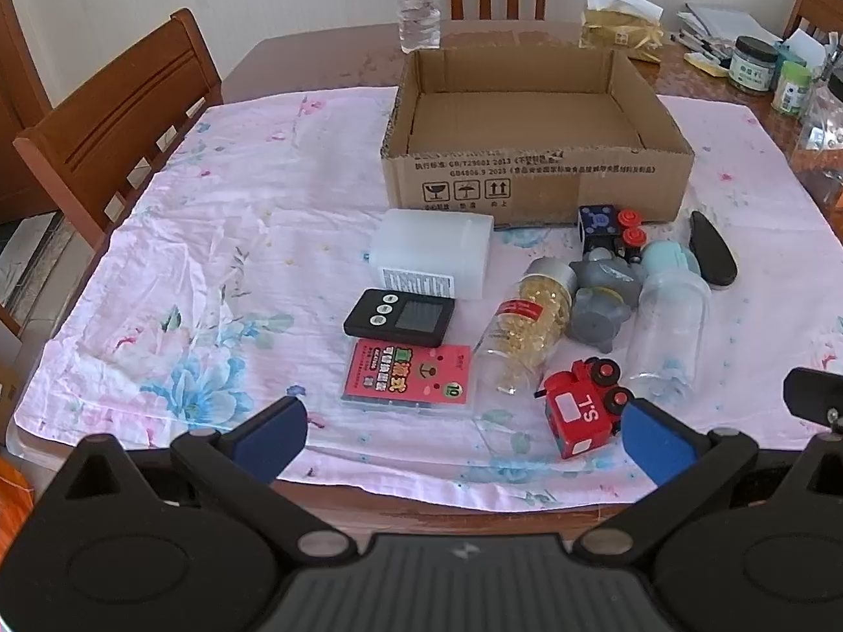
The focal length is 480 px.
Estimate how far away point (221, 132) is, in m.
0.538
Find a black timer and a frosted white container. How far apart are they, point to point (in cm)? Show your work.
Black timer: at (382, 315), depth ≈ 33.1 cm
Frosted white container: at (422, 251), depth ≈ 33.7 cm
Offset across the image ≈ 5.2 cm
Depth offset = 33.7 - 33.1 = 0.6 cm
Distance = √(offset across the image² + depth offset²) = √(5.2² + 0.6²) = 5.2 cm
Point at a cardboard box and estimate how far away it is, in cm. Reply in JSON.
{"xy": [522, 134], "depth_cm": 48.3}
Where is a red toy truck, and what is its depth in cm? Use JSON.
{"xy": [587, 400], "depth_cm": 27.1}
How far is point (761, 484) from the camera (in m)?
0.080
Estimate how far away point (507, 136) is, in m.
0.481
